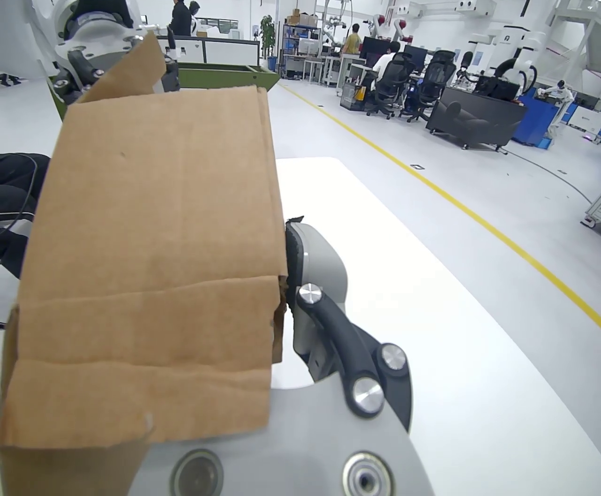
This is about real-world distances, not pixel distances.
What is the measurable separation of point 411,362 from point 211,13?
24.226 feet

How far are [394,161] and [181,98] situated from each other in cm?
282.7

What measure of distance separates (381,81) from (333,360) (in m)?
4.438

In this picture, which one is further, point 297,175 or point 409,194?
point 409,194

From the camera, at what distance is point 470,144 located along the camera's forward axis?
3088 millimetres

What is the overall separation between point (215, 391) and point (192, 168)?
0.207ft

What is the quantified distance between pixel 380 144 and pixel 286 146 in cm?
126.4

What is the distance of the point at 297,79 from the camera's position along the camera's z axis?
5.981 m

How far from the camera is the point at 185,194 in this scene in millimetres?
69

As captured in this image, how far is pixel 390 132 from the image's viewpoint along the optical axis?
3358mm

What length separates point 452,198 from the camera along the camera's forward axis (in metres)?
1.941

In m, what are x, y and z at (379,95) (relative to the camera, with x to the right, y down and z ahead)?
(1.561, -2.459, 3.727)

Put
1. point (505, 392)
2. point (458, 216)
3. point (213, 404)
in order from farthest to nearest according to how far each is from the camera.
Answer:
point (458, 216) → point (505, 392) → point (213, 404)

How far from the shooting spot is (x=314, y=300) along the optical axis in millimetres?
73

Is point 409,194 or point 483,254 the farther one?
point 409,194

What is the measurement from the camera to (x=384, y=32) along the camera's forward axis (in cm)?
499.1

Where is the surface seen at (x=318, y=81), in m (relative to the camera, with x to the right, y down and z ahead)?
(0.808, -4.214, 5.876)

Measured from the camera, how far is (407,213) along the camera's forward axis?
1699 millimetres

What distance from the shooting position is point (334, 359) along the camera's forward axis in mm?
68

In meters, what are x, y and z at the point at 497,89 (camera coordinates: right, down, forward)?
(2.908, -2.072, 2.805)

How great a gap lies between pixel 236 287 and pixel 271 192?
0.031 meters

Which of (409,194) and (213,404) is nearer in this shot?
(213,404)

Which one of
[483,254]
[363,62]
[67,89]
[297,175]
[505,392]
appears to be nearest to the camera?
[67,89]
